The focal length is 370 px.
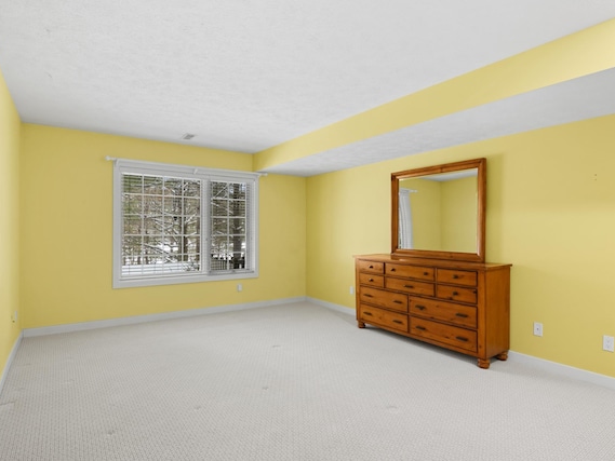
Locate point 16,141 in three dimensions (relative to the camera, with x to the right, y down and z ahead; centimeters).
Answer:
(-311, -95, 393)

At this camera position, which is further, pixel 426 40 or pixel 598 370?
pixel 598 370

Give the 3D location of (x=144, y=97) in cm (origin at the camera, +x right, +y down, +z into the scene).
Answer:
(-152, -123, 342)

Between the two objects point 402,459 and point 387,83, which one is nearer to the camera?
point 402,459

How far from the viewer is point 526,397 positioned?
2.79 metres

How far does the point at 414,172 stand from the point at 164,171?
3.35 metres

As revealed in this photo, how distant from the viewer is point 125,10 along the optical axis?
2.09 metres

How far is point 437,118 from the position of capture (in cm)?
311

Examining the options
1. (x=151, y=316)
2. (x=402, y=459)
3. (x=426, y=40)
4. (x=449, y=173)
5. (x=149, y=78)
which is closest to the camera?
(x=402, y=459)

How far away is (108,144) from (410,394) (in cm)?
451

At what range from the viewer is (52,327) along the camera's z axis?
14.3ft

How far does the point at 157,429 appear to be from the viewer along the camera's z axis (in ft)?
7.55

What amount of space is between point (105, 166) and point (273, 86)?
9.23 ft

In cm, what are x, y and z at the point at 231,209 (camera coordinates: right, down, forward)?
(-119, -32, 580)

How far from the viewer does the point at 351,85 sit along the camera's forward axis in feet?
10.3

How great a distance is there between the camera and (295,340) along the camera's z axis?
165 inches

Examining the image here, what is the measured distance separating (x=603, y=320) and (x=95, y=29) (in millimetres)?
4294

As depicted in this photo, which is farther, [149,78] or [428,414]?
[149,78]

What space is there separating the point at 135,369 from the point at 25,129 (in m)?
3.11

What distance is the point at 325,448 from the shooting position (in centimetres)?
212

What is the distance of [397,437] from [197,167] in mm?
4362

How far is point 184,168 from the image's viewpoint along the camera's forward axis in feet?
17.3

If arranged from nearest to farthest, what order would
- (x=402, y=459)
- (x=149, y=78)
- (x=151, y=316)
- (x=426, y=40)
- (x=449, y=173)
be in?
(x=402, y=459) < (x=426, y=40) < (x=149, y=78) < (x=449, y=173) < (x=151, y=316)
